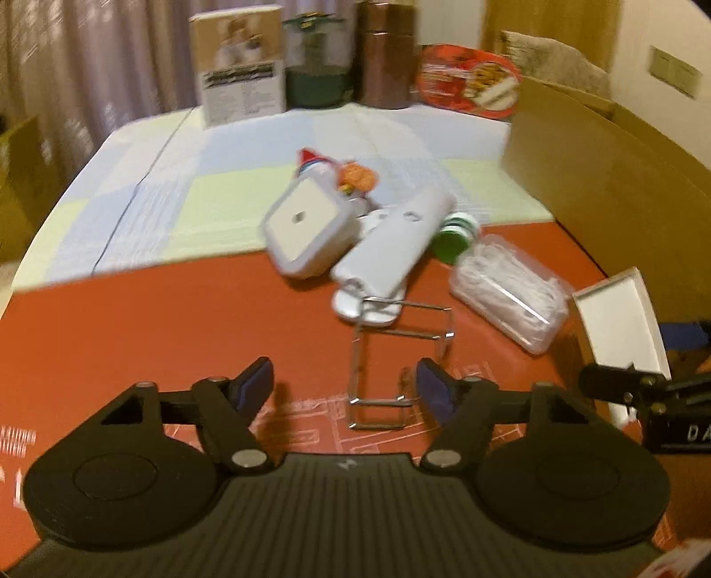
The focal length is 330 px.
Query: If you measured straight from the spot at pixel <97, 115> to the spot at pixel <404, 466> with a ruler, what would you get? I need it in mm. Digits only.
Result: 1679
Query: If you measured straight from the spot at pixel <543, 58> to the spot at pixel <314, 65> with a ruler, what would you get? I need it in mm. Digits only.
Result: 531
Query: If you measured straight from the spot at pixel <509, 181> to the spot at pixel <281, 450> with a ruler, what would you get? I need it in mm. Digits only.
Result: 374
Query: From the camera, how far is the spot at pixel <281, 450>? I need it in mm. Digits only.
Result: 153
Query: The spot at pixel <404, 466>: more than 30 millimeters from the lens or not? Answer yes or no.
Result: yes
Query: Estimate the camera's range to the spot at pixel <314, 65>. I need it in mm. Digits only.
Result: 438
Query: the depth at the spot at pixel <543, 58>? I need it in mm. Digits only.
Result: 526
